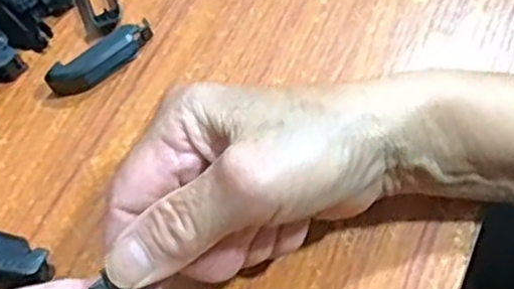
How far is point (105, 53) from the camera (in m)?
0.346
